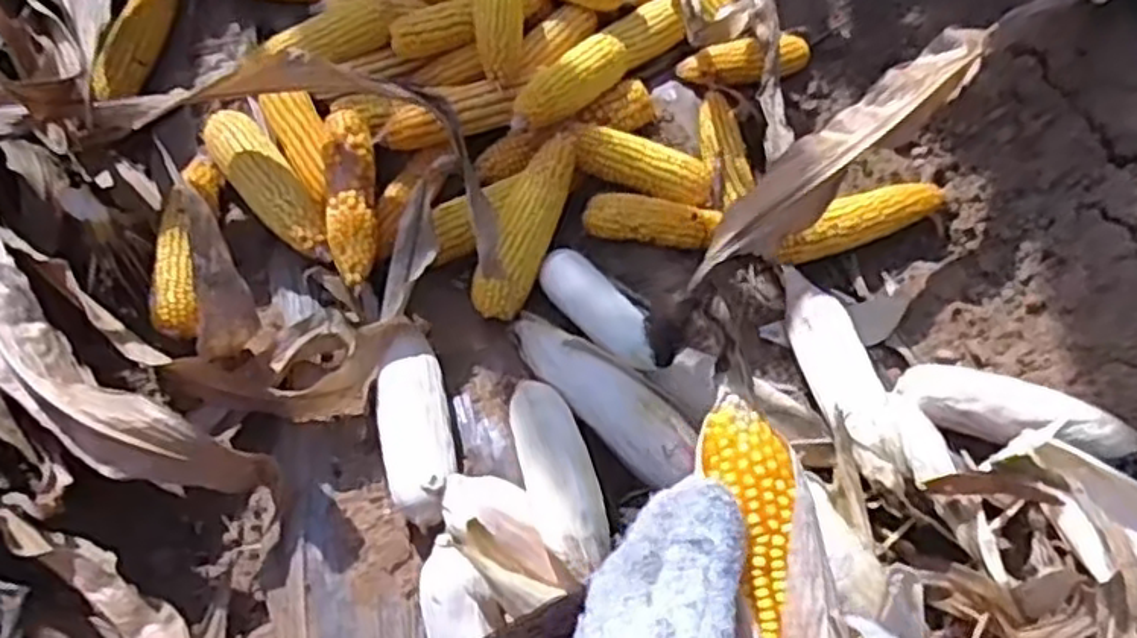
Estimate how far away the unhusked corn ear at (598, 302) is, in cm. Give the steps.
Edge pixels: (543, 262), (657, 368)
True size ~ 14.0 cm
Size in the image = sqrt((657 - 543)**2 + (368 - 262)**2) = 156 px
Focal length ~ 880 px
Distance = focal length * true size / size in the image = 880 * 14.0 / 156 = 79.0 cm
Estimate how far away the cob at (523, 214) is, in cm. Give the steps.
Edge pixels: (561, 133), (487, 317)
True size ~ 18.9 cm
Size in the image = sqrt((561 - 487)**2 + (317 - 133)**2) = 198 px
Distance = focal length * true size / size in the image = 880 * 18.9 / 198 = 84.0 cm
